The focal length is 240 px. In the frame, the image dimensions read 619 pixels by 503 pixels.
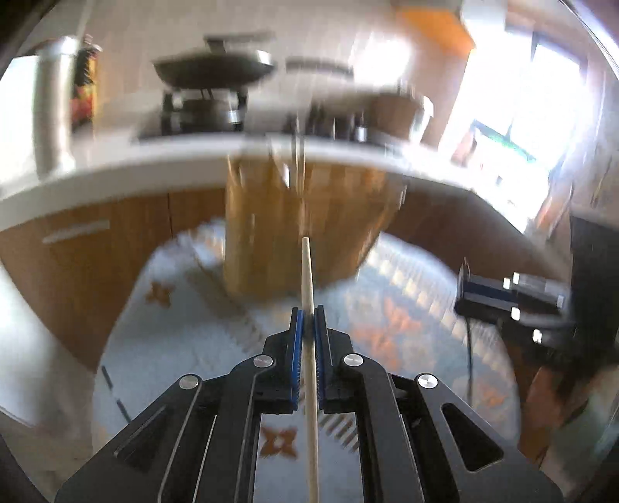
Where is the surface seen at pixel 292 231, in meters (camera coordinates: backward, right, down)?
(-0.228, -0.016, -0.025)

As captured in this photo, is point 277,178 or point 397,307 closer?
point 277,178

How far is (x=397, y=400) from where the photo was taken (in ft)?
0.20

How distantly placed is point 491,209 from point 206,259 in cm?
101.9

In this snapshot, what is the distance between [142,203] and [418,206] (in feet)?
2.44

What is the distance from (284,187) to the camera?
18.7cm

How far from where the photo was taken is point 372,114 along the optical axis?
97.8 centimetres

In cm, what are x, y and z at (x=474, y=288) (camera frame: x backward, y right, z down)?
(-16.5, 13.9, 2.6)

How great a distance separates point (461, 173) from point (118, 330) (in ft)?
4.39

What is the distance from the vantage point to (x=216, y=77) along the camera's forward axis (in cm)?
36.5

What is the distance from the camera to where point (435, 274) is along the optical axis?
1.325ft

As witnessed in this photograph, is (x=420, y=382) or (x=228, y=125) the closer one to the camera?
(x=420, y=382)

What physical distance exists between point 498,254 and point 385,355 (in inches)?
34.83

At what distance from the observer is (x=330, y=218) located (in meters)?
0.23

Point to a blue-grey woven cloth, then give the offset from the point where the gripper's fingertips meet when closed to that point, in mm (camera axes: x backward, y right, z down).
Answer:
(185, 348), offset (-72, -123, 56)

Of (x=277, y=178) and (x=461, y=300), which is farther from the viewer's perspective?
(x=277, y=178)

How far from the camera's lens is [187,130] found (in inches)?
14.04

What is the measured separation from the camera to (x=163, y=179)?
0.913 ft
